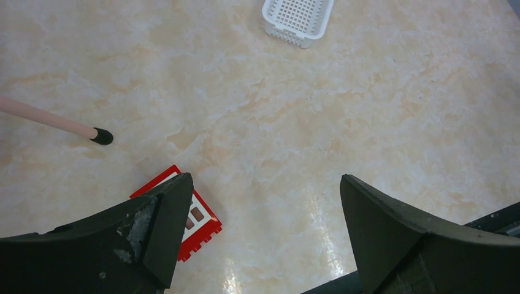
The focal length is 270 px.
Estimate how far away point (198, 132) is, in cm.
37.9
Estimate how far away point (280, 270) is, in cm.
34.5
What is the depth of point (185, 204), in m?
0.139
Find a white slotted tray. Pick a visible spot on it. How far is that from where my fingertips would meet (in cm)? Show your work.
Where the fingertips would meet: at (264, 181), depth: about 14.9 cm
White slotted tray: at (297, 18), depth: about 47.1 cm
Ahead = object depth - fingertip depth = 47.1 - 14.9 = 32.2 cm
Right of the fingertips: about 5.8 cm
Down from the fingertips: about -25.0 cm
Distance = sqrt(ahead^2 + right^2 + down^2) = sqrt(32.2^2 + 5.8^2 + (-25.0)^2) = 41.2 cm
